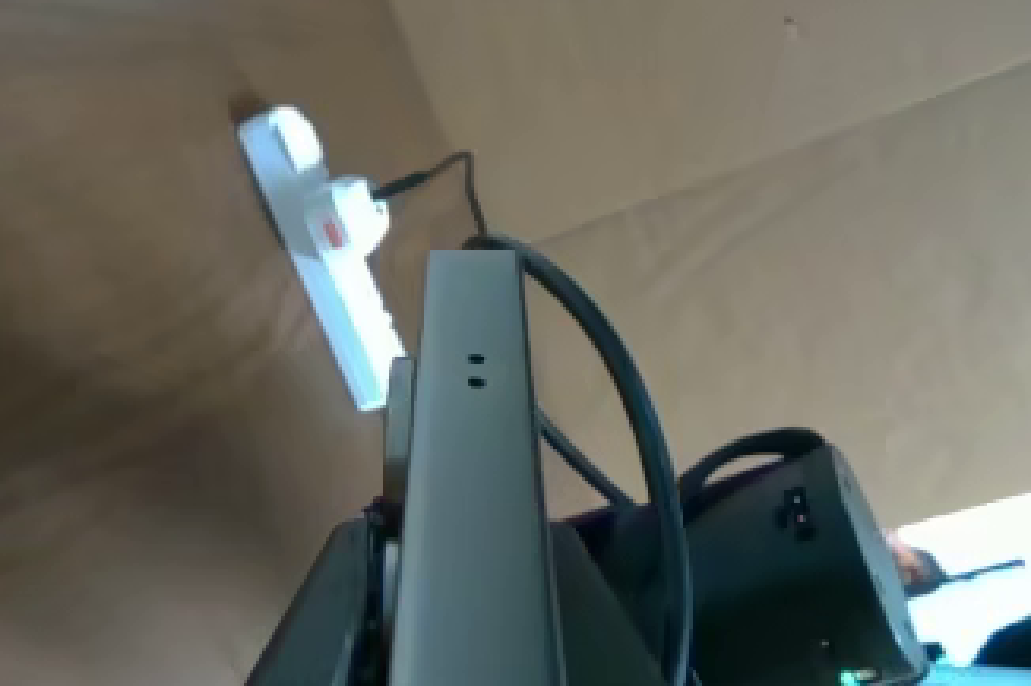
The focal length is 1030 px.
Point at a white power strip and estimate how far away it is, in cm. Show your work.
Location: (330, 216)
Edge pixels: (298, 270), (387, 230)
Span in pixels = sqrt((387 - 298)^2 + (270 - 230)^2) = 98 px
Real span: about 6.4 cm
Depth = focal length * real span / span in pixels = 1030 * 6.4 / 98 = 67.3 cm
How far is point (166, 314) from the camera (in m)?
0.522
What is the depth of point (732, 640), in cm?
24.7
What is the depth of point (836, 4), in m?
0.970
